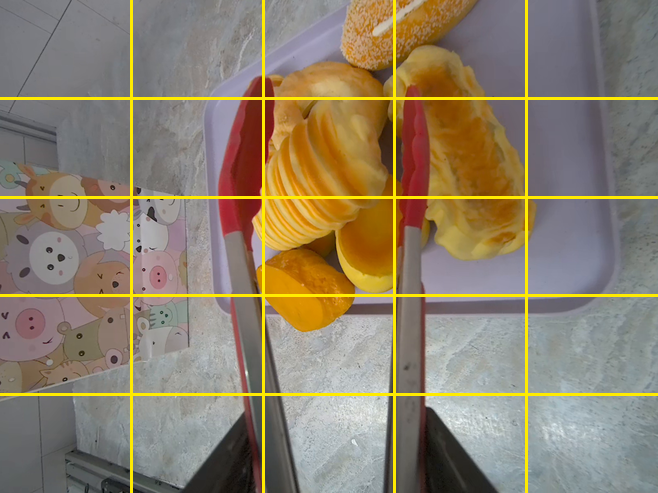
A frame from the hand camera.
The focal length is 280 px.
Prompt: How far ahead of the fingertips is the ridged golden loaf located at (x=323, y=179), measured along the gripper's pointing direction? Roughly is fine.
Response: About 10 cm

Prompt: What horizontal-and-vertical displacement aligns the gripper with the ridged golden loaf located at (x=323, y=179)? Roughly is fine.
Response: Left by 1 cm, then up by 6 cm

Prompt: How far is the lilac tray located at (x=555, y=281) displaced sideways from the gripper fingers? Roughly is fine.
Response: Right by 15 cm

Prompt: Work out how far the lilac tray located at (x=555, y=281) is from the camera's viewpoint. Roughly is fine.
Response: About 19 cm

